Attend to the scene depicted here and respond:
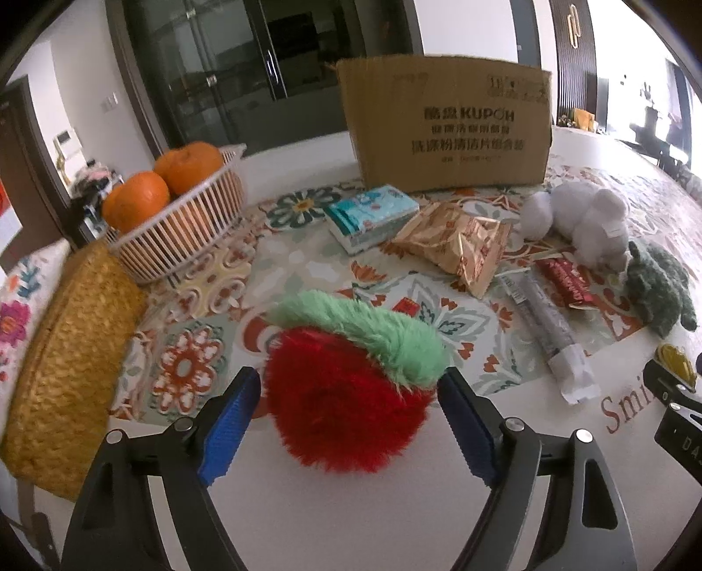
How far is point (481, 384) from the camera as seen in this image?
0.438 ft

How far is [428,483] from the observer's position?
10.6 centimetres

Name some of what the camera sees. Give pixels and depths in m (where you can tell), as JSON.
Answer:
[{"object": "white plush animal", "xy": [582, 219]}, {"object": "red plush strawberry", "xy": [346, 395], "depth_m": 0.089}, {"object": "woven straw basket", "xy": [65, 364]}, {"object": "cardboard box", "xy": [446, 123], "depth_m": 0.208}, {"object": "tissue pack", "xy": [373, 215], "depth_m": 0.215}, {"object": "dark green plush toy", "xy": [658, 286]}]

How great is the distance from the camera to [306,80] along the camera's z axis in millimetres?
2321

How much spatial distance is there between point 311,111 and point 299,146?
10.6 cm

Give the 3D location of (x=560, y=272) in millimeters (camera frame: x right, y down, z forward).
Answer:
(155, -19, 151)

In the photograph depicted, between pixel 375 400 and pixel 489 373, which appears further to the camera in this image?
pixel 489 373

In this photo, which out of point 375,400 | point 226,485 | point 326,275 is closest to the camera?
point 375,400

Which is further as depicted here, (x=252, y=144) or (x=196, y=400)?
(x=252, y=144)

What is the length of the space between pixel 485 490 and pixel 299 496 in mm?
95

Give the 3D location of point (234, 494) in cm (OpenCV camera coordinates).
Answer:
(-6.5, 11.2, 11.5)

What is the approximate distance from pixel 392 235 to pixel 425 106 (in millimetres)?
132

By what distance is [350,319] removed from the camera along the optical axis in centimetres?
10.1

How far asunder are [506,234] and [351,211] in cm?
13.0

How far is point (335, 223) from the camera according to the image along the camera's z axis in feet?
0.720

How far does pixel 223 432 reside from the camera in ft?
0.243

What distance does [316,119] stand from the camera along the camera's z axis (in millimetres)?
522

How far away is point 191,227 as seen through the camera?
25.4 centimetres
